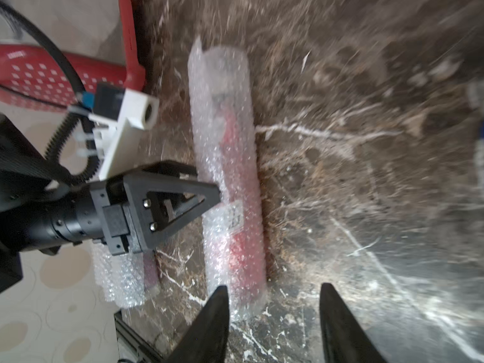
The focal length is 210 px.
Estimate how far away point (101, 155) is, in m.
0.209
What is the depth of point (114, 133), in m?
0.203
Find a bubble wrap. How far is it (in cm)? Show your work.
Location: (218, 68)
Edge pixels: (203, 181), (257, 176)
Size in the image = sqrt((257 - 203)^2 + (181 - 176)^2) = 54 px
Actual size ≈ 5.5 cm
Distance from the camera = focal length * actual size / size in the image = 210 * 5.5 / 54 = 21.4 cm
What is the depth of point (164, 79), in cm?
36.8
